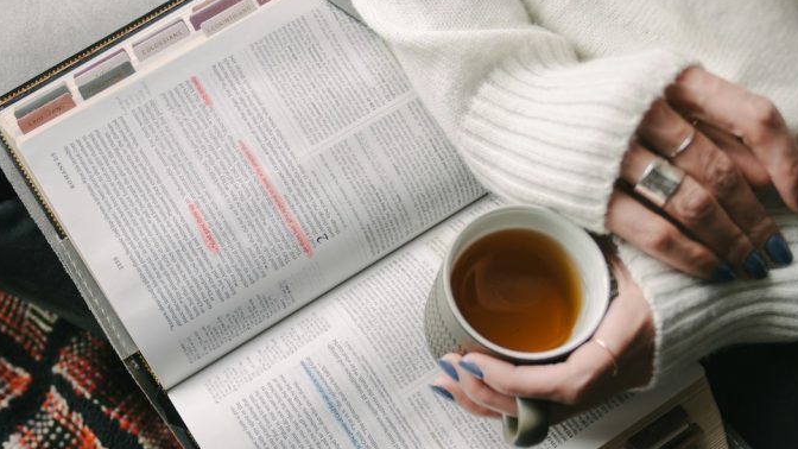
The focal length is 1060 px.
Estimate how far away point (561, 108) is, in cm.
52.6
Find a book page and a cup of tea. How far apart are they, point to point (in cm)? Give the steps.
Book page: at (368, 435), depth ≈ 56.8 cm
Cup of tea: at (520, 296), depth ≈ 54.0 cm
Gap across the image ≈ 10.4 cm
Depth gap = 56.8 - 54.0 = 2.8 cm
Straight-line distance = sqrt(gap across the image^2 + depth gap^2) = sqrt(10.4^2 + 2.8^2) = 10.8 cm
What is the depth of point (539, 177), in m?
0.535
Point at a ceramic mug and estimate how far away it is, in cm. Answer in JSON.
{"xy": [469, 340], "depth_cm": 50.7}
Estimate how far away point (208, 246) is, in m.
0.574
